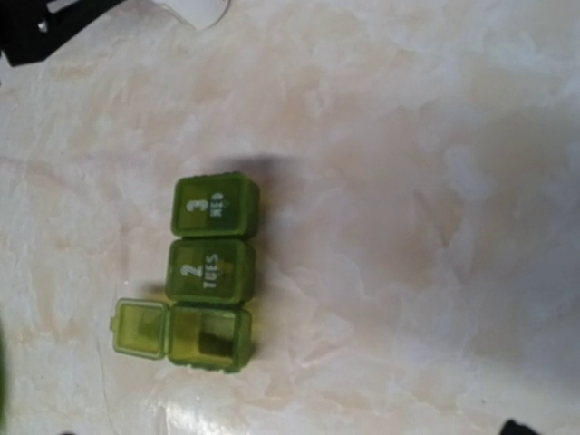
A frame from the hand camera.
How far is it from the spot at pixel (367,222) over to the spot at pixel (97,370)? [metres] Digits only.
0.182
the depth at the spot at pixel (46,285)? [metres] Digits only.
0.292
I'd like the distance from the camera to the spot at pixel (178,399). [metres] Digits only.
0.225
